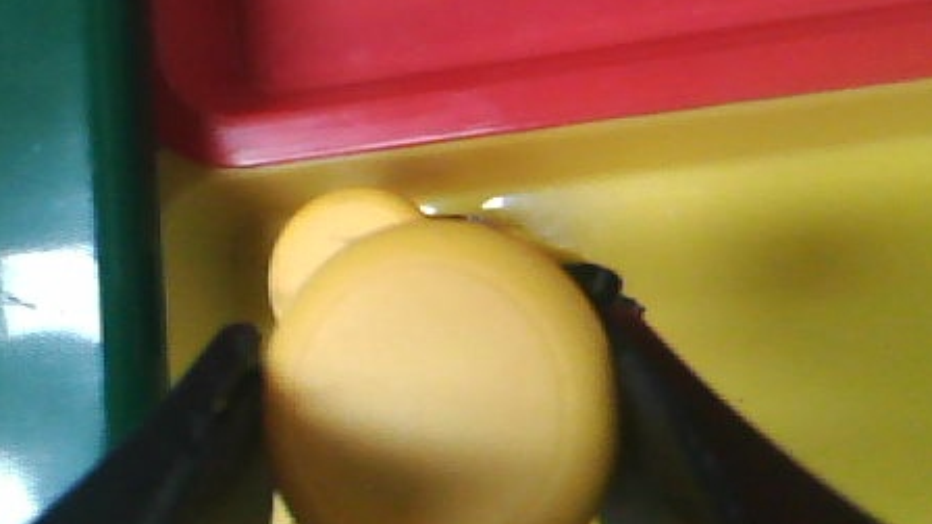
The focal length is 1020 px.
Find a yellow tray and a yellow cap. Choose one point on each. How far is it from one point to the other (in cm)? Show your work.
Yellow tray: at (864, 258), depth ≈ 26.4 cm
Yellow cap: at (442, 391), depth ≈ 10.0 cm
Offset in the image plane ≈ 11.2 cm
Depth offset = 26.4 - 10.0 = 16.4 cm
Straight-line distance = sqrt(offset in the image plane^2 + depth offset^2) = sqrt(11.2^2 + 16.4^2) = 19.9 cm
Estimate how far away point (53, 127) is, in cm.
23.6
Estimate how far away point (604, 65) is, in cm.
25.3
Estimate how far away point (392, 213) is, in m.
0.211
